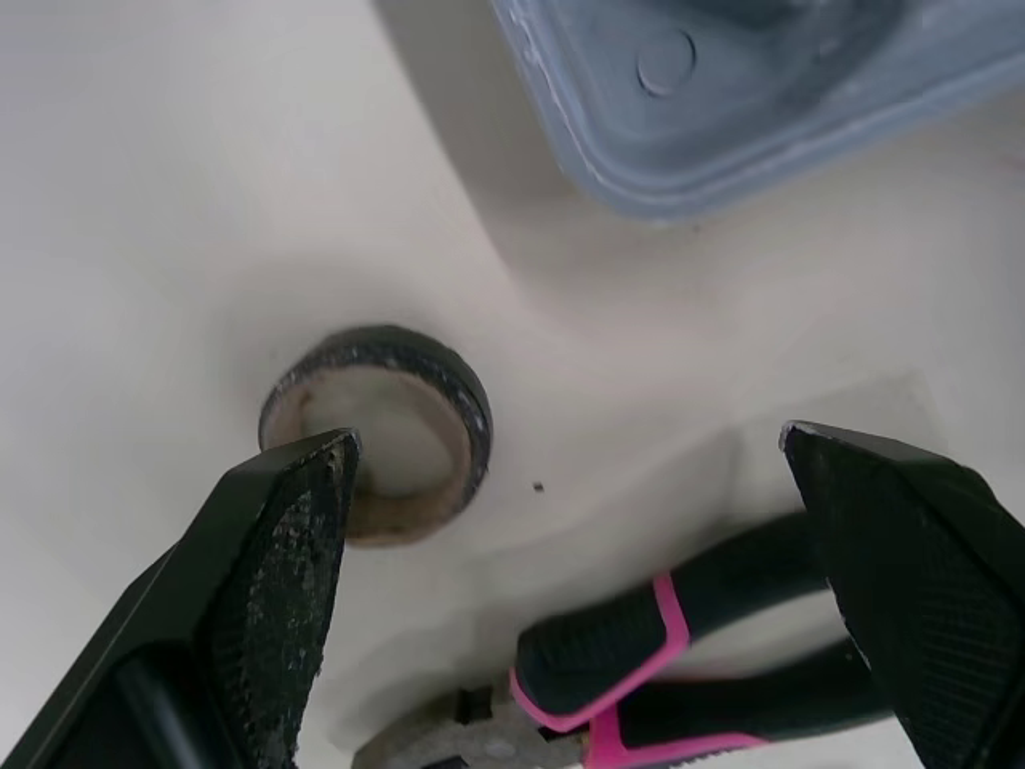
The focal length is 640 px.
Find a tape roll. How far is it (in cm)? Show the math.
Position in the image: (378, 431)
Edges: (310, 350), (462, 511)
Apparent size = √((462 - 310)² + (511 - 350)²) = 221 px
Real size ≈ 3.7 cm
Distance = focal length · real size / apparent size = 640 · 3.7 / 221 = 10.7 cm
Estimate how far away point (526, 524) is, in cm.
12.2
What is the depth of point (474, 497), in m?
0.120
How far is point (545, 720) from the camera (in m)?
0.127
